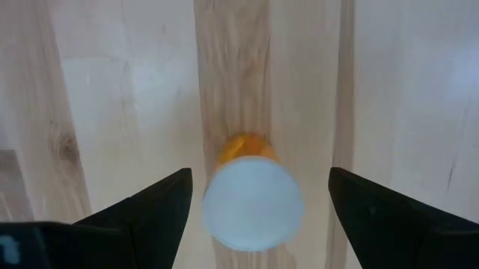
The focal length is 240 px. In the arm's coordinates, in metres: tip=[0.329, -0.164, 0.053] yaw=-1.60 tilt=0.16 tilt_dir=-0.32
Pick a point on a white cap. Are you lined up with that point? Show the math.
White cap: pixel (253, 205)
Going straight down, the gripper lands at: (263, 179)
Error right in the image ≈ -0.005 m
Error up in the image ≈ -0.010 m
Image right, in the arm's axes = (cos(yaw), sin(yaw)) = (cos(-1.60), sin(-1.60)) = (-0.029, -1.000)
Image up, in the arm's axes = (-sin(yaw), cos(yaw)) = (1.000, -0.029)
Move = error right × image right + error up × image up = -0.005 × (-0.029, -1.000) + (-0.010) × (1.000, -0.029) = (-0.010, 0.005) m
Goal = tip + move = (0.329, -0.164) + (-0.010, 0.005) = (0.319, -0.159) m
Length of the move = √((-0.010)² + 0.005²) = 0.011 m
Lined up (within 0.02 m)? 0.011 < 0.02, so yes
